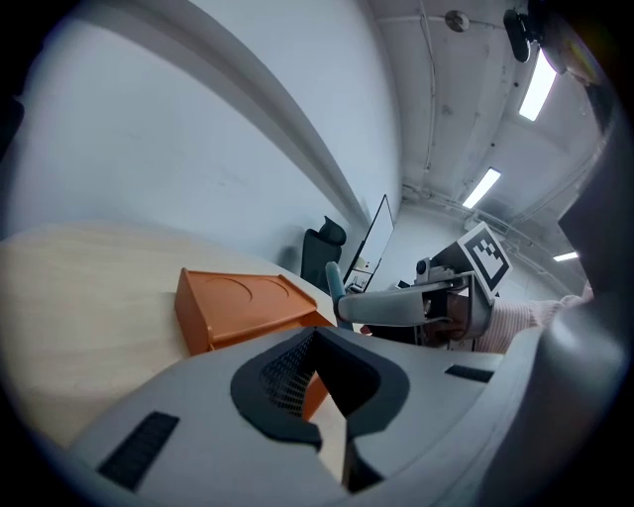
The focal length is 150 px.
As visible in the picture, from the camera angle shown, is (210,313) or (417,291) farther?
(210,313)

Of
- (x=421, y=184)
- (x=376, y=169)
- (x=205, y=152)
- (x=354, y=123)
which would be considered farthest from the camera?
(x=421, y=184)

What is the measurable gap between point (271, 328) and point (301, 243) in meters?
1.051

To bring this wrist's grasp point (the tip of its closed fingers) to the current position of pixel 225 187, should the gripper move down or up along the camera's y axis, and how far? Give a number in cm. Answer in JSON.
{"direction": "up", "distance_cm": 34.0}

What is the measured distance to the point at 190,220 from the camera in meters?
0.530

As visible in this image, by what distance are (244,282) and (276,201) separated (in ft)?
2.290

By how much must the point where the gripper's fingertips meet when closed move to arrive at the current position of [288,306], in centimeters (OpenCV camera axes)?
(-6.0, 6.0, 17.5)

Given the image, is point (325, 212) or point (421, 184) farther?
point (421, 184)

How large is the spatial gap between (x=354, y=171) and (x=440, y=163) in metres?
2.364

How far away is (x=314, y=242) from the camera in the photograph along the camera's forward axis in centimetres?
105.1

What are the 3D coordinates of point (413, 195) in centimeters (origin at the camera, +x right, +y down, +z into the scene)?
(244.2, -134.8, 318.2)

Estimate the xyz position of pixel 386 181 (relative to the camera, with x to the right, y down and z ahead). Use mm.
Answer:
(1045, -992, 1934)

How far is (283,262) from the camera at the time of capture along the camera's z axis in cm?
117.5

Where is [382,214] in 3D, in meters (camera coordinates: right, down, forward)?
(0.773, -0.405, 1.585)

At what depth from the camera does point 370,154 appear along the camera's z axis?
1238 millimetres

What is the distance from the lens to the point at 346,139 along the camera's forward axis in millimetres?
871

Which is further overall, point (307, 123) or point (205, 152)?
point (307, 123)

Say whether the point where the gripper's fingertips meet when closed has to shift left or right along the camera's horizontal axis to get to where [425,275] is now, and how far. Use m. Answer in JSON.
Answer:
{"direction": "right", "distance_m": 0.123}

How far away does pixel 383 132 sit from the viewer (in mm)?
1270

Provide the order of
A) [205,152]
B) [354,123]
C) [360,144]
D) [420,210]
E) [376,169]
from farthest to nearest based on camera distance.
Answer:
1. [420,210]
2. [376,169]
3. [360,144]
4. [354,123]
5. [205,152]

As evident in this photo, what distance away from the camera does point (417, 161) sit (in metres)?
2.187

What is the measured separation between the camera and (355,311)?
0.414 feet

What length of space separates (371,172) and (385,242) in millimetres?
1216

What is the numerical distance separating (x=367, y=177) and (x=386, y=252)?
2794 mm

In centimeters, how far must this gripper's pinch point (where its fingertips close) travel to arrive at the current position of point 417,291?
8.2

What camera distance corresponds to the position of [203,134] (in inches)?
16.19

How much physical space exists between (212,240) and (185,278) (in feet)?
1.817
